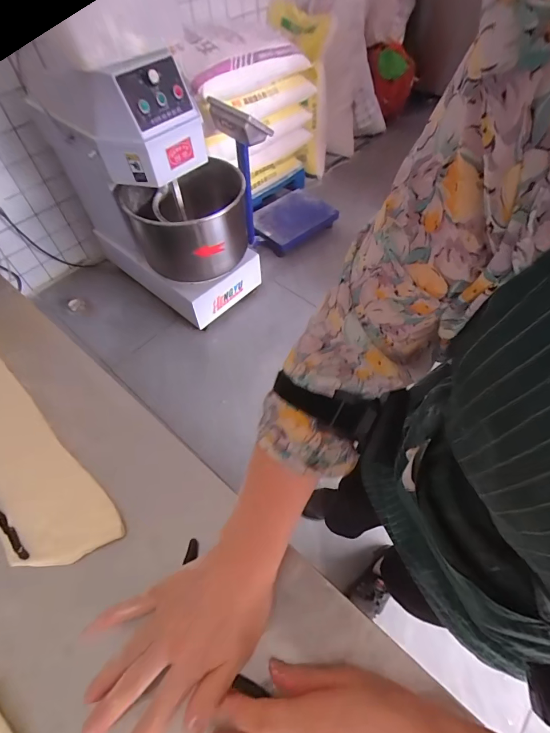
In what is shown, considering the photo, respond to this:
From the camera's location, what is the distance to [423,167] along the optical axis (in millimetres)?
180

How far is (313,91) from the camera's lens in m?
2.028

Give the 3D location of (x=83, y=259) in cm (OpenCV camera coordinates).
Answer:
(-97.0, -53.9, 182.8)

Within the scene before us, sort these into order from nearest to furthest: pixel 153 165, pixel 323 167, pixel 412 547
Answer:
pixel 412 547, pixel 153 165, pixel 323 167

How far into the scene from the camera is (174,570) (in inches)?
13.68

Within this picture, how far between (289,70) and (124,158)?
1252 mm

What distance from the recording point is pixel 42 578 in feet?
1.146

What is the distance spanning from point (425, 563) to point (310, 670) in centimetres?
27.8

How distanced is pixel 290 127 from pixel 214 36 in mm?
551

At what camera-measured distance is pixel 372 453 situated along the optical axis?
1.010 ft

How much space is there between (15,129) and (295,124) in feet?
4.430

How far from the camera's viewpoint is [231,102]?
5.315 ft

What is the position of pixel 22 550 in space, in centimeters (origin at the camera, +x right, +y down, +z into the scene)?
(-24.6, 17.9, 35.1)

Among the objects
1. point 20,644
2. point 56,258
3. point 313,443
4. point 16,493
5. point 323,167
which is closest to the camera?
point 313,443

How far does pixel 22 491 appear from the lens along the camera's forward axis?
385 mm

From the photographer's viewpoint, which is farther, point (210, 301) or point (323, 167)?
point (323, 167)

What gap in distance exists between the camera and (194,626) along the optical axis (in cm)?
29.2

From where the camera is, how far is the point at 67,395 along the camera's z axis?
46.9 cm

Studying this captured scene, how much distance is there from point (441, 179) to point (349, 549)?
1.069m

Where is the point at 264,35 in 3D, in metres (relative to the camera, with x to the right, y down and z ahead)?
(-0.049, -1.606, 1.756)

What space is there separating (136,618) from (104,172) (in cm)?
127.7

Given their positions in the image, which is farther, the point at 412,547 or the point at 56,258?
the point at 56,258

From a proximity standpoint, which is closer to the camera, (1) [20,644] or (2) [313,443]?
(2) [313,443]
